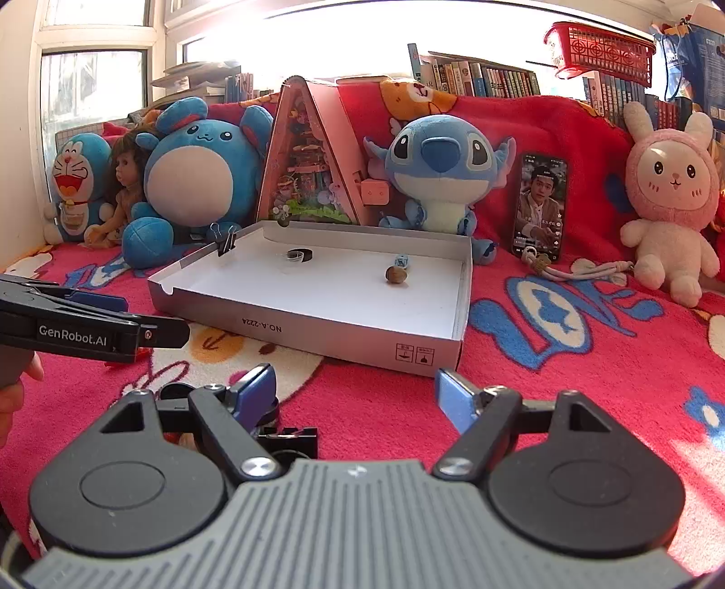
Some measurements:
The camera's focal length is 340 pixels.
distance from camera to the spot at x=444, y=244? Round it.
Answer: Around 41 cm
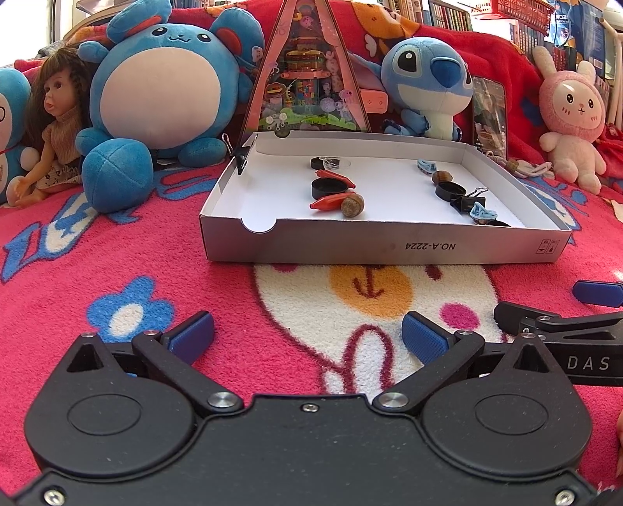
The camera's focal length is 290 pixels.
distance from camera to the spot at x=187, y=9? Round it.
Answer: Around 28 cm
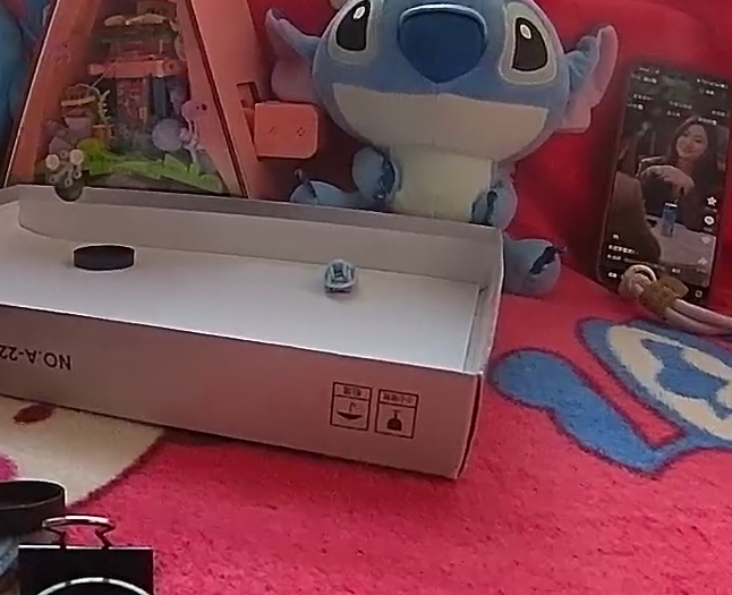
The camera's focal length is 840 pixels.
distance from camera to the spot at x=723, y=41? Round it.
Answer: Around 52 cm
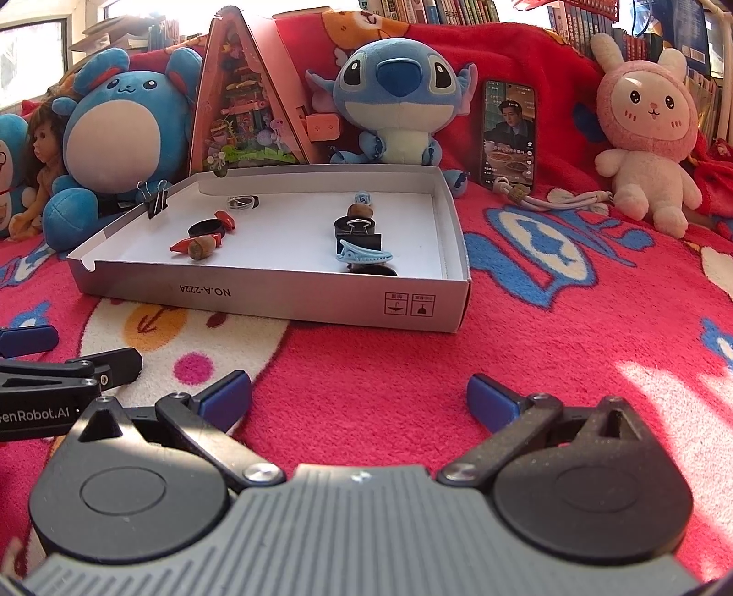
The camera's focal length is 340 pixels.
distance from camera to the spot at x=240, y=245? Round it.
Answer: Around 27 cm
